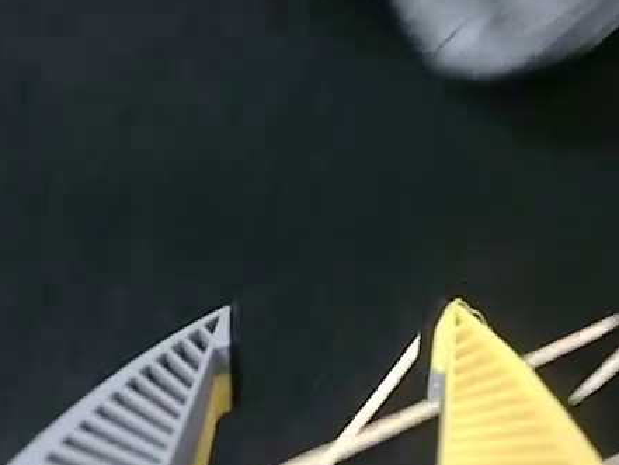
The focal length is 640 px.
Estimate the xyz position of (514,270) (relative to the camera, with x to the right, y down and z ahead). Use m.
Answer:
(0.104, 0.019, 0.332)

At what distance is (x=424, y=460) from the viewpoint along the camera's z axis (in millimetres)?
295

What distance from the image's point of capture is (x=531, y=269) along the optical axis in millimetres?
333

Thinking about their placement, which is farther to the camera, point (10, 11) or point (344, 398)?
point (10, 11)

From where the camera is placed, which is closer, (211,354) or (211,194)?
(211,354)

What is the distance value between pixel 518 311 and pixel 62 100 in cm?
26.7

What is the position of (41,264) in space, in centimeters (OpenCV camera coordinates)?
(-13.4, 1.6, 31.3)

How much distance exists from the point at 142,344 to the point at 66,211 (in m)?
0.082

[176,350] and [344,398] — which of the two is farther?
[344,398]

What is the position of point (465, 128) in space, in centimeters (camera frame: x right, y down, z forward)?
(8.7, -5.8, 36.1)

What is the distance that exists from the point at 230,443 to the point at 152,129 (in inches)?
6.69

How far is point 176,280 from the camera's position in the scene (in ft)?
1.040

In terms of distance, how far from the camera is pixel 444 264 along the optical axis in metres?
0.330

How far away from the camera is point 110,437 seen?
0.294 ft

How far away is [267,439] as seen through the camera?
0.957 feet

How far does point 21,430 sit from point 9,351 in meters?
0.037

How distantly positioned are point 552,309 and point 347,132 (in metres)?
0.139

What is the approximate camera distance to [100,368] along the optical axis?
0.298 m

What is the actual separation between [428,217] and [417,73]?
0.090 m

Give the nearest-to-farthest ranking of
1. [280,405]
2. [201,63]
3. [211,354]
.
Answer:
1. [211,354]
2. [280,405]
3. [201,63]

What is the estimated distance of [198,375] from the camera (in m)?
0.105

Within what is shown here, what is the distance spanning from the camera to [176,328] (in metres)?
0.308

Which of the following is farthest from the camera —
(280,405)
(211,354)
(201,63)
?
(201,63)
